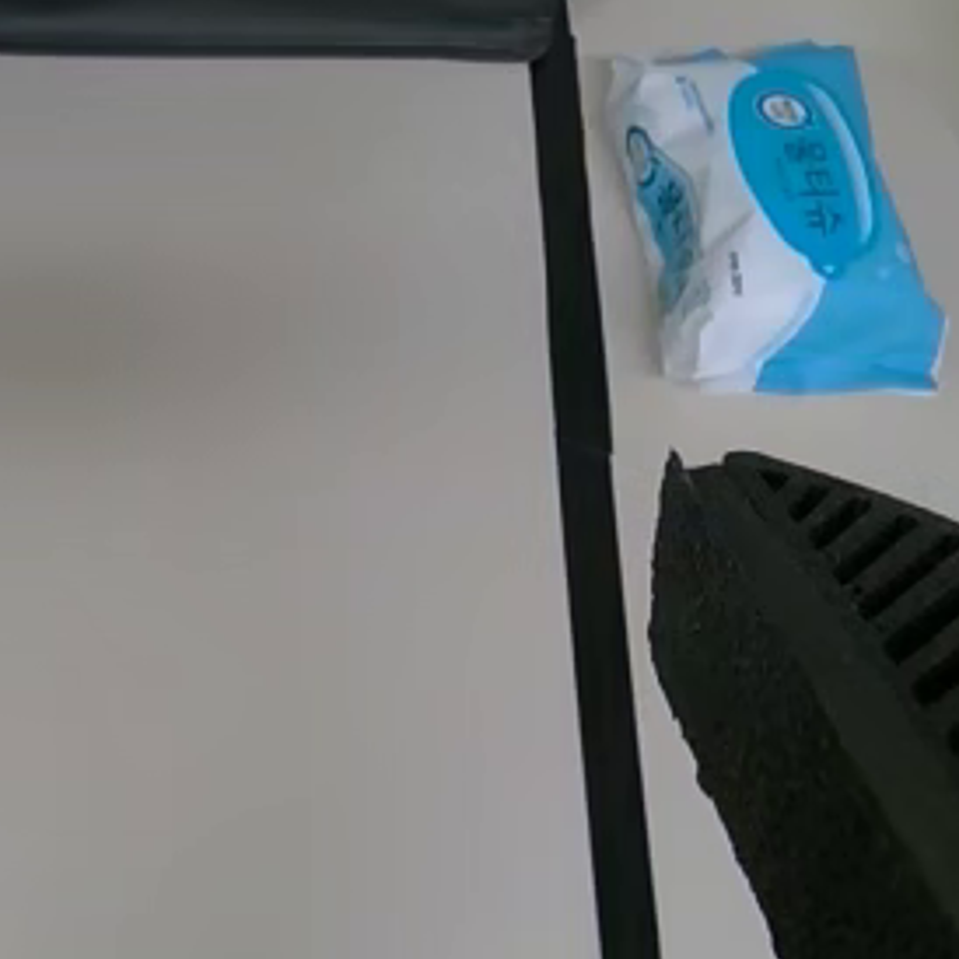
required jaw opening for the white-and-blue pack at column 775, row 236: 8.1 centimetres.
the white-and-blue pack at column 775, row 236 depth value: 44.2 centimetres.
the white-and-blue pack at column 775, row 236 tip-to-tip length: 12.0 centimetres.
